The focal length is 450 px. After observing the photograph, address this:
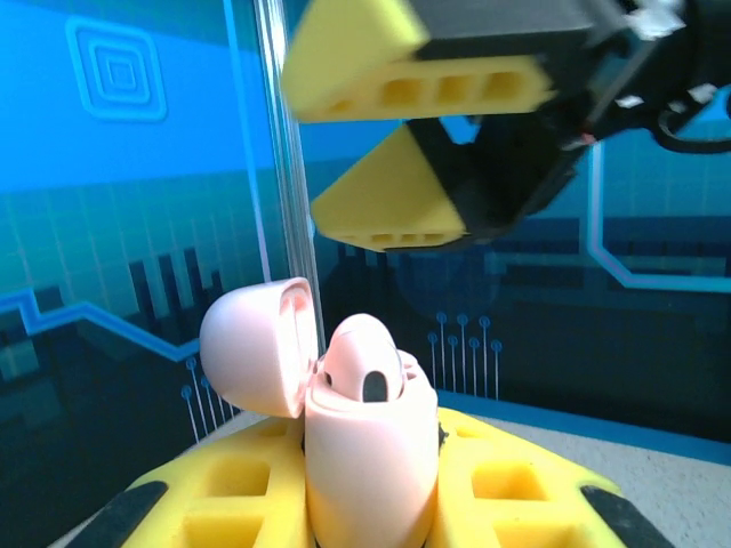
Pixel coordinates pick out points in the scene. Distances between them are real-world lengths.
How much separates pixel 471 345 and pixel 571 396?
0.547ft

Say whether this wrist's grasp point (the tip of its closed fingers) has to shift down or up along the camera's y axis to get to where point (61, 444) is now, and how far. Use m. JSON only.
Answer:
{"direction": "down", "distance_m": 0.168}

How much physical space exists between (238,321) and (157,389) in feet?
2.07

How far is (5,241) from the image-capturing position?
18.42 inches

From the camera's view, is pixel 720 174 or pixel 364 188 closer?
pixel 364 188

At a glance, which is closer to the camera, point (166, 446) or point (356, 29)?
point (356, 29)

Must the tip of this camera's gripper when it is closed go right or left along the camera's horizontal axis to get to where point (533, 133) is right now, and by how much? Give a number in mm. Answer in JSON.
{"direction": "right", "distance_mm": 56}

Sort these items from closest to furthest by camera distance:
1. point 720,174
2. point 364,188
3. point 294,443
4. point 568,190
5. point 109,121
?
point 294,443
point 364,188
point 720,174
point 109,121
point 568,190

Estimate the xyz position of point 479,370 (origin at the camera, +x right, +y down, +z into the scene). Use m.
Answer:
(0.189, 0.161, 0.738)

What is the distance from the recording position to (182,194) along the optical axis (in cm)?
64.8

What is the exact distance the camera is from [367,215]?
185 millimetres

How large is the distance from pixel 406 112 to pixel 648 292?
59.9cm

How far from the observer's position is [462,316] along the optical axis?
0.73 meters

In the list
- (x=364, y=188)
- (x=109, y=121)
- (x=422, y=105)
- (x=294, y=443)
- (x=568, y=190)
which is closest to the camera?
(x=294, y=443)

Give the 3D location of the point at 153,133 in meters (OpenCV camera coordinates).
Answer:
(-0.291, -0.193, 0.606)

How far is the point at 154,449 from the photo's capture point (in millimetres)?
623

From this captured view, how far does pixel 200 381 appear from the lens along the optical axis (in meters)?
0.69

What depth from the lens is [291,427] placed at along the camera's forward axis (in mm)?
81

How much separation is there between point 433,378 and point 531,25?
744 mm

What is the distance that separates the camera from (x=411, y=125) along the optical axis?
0.20 m

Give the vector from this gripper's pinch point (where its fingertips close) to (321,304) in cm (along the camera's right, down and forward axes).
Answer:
(-8.7, 2.6, 78.2)

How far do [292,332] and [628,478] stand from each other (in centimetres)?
59.7

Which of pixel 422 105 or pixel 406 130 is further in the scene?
pixel 406 130

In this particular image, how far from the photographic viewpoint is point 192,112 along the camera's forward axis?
0.66m

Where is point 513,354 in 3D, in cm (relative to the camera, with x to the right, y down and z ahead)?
(23.3, 12.8, 70.0)

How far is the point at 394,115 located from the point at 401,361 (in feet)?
0.21

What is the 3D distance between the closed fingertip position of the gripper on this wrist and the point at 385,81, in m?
0.08
